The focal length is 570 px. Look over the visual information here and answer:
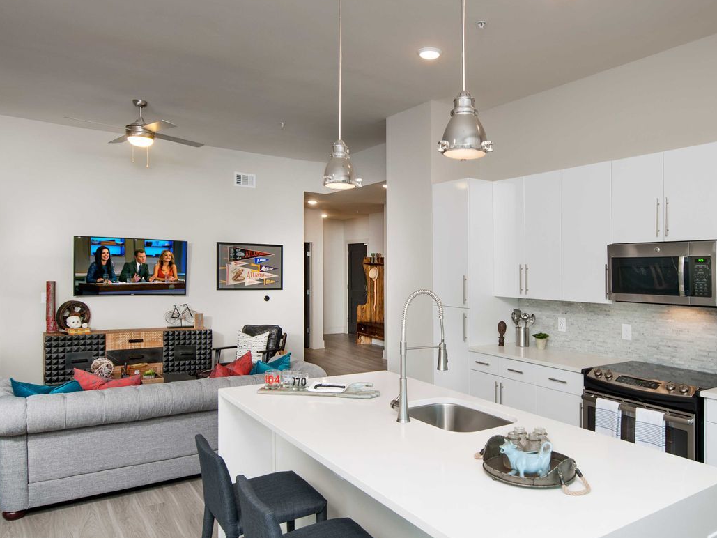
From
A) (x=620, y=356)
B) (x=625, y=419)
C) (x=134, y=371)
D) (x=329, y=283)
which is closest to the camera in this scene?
(x=625, y=419)

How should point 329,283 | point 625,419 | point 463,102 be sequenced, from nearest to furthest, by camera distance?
1. point 463,102
2. point 625,419
3. point 329,283

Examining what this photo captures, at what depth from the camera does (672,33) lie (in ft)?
11.5

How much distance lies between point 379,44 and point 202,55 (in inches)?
54.0

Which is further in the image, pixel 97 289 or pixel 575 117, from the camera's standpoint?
pixel 97 289

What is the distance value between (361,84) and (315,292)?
21.5 ft

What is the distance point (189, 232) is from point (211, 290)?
2.66ft

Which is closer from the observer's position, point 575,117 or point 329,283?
point 575,117

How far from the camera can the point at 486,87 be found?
4726mm

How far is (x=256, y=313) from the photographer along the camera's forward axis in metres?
8.11

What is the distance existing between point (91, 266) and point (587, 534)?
676 cm

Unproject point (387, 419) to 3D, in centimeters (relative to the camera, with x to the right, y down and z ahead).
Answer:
(13, 63, 245)

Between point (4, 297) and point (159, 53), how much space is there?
3.75m

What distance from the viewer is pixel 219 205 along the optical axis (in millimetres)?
7849

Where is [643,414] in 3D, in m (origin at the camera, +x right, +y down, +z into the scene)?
(1.69, 0.85, 3.27)

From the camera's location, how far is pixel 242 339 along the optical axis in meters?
7.50

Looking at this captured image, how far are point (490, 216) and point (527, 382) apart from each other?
4.89ft

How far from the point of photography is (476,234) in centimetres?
479

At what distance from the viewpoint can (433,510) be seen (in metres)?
1.50

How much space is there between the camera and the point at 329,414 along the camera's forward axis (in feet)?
8.30

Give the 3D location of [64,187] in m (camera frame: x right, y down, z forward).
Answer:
(-3.33, -0.95, 6.86)

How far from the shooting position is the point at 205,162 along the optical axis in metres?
7.72

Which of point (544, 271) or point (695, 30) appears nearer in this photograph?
point (695, 30)
